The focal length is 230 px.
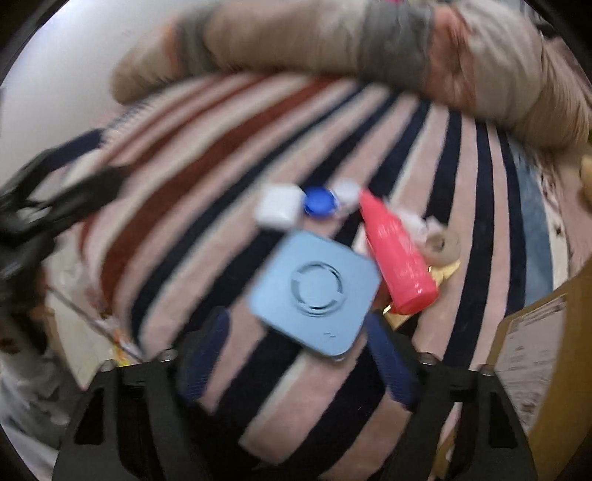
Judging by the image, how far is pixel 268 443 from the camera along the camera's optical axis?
0.421ft

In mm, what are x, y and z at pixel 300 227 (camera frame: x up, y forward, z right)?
(24, 217, 5)

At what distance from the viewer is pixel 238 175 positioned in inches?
10.20

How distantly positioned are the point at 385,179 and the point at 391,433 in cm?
25.4

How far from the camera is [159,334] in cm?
17.6

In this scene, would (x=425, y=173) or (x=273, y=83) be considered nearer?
(x=425, y=173)

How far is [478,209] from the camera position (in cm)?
21.1

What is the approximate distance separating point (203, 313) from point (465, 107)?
596mm

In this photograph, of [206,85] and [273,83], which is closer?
[273,83]

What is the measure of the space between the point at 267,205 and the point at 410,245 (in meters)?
0.13

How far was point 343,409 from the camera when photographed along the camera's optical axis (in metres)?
0.14

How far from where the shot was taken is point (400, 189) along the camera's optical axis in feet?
0.76

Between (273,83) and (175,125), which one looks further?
(273,83)

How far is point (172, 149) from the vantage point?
0.31m

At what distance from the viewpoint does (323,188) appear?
23.8 centimetres

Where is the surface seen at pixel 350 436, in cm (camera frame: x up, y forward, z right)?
(-13.6, 12.5, 4.1)

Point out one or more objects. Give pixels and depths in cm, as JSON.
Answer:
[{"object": "blue cap", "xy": [319, 202], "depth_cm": 21.5}, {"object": "blue square box", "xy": [315, 287], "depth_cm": 16.0}, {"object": "striped bed", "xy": [222, 155], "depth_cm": 28.2}]

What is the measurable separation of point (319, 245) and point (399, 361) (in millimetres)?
117
